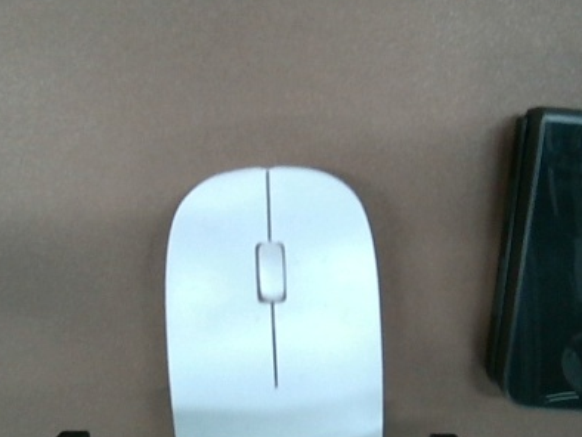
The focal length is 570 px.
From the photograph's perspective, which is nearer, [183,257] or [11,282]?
[183,257]

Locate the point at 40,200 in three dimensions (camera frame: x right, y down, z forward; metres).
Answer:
(-0.071, -0.005, 0.164)

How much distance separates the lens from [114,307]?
0.167m

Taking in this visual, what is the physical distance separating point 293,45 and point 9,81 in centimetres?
7.9

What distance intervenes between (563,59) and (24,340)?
0.175 meters

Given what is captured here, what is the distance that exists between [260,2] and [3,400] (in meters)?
0.139

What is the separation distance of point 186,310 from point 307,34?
0.266 ft

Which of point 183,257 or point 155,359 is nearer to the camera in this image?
point 183,257

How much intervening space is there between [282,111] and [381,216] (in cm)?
4.1

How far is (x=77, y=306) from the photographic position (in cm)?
16.7

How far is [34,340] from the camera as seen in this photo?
0.553ft

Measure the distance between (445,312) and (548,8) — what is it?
0.089 meters

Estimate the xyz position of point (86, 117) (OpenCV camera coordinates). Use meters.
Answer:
(-0.057, -0.028, 0.161)

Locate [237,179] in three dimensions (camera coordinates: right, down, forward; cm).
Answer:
(-1.4, -1.0, 15.0)

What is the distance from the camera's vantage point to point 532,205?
5.85 inches

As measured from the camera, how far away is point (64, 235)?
0.541ft

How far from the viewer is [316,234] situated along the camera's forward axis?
5.73 inches

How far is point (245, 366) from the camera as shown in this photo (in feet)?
0.473

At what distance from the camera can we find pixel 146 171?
163 mm

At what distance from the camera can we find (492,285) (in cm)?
16.6
